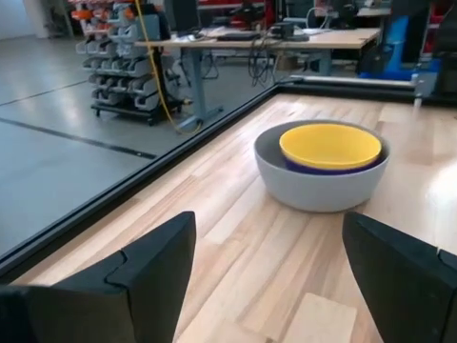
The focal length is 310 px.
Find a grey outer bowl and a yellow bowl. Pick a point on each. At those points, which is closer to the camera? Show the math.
Grey outer bowl: at (315, 193), depth ≈ 32.9 cm
Yellow bowl: at (328, 147), depth ≈ 39.8 cm
Compare the depths: 32.9 < 39.8
Closer to the camera: grey outer bowl
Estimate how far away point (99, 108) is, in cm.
381.0
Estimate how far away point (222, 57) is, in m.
5.758
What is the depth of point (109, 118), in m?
3.714
